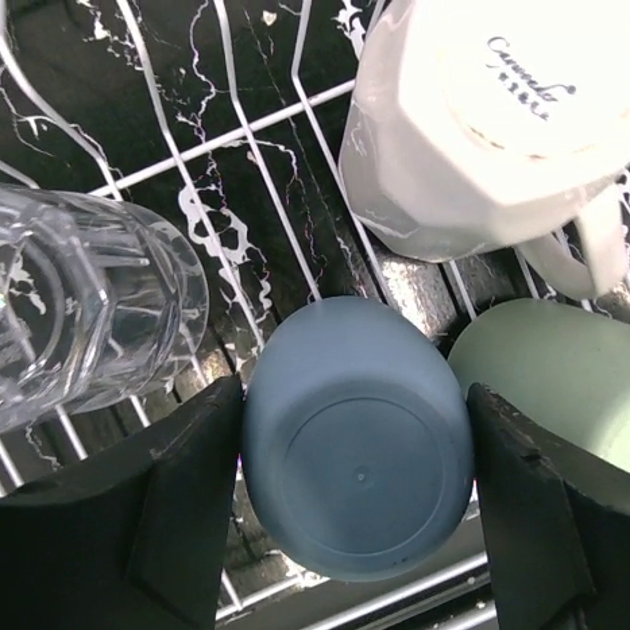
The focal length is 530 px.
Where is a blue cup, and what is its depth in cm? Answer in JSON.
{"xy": [358, 444], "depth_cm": 12.0}
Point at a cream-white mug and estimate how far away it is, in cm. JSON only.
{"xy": [498, 115], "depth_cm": 11.6}
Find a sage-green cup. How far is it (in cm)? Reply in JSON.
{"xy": [610, 387], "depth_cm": 13.6}
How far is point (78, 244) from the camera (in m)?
0.14
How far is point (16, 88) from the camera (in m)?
0.23
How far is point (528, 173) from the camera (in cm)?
11.8
